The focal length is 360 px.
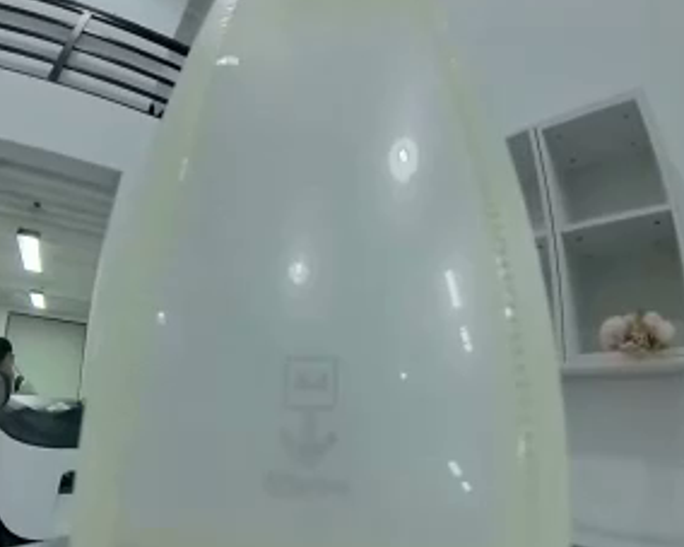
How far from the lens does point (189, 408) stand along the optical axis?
0.198 ft

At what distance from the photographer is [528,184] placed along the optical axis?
44.05 inches

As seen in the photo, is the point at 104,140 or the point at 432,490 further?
the point at 104,140

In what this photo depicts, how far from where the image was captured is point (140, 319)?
6.7 cm

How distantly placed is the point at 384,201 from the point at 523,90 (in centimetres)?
147.6

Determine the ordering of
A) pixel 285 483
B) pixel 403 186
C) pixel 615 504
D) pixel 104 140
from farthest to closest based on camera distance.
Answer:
pixel 104 140, pixel 615 504, pixel 403 186, pixel 285 483

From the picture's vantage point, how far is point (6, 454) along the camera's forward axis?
27.64 inches

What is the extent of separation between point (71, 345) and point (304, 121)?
5514 mm

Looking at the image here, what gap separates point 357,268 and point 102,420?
0.197 ft

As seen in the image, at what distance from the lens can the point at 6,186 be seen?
2.03m

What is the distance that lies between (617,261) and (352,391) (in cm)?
107.1

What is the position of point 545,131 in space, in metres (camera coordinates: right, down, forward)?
(0.534, -0.386, 0.911)

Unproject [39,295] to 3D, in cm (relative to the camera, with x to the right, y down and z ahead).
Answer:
(-401.2, 13.3, 393.6)

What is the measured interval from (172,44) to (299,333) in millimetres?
3290

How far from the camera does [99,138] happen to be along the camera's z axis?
1.89 meters

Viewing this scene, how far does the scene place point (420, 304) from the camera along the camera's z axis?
2.87 inches

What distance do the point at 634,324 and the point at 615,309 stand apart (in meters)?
0.24

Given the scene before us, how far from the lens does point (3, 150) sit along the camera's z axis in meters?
1.61

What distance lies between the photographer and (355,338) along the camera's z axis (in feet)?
0.23

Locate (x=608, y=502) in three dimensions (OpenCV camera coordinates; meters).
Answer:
(0.708, 0.547, 0.721)

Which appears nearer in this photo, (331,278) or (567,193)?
(331,278)

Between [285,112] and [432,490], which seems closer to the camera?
[432,490]

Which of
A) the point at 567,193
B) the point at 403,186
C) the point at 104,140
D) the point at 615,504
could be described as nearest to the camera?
the point at 403,186
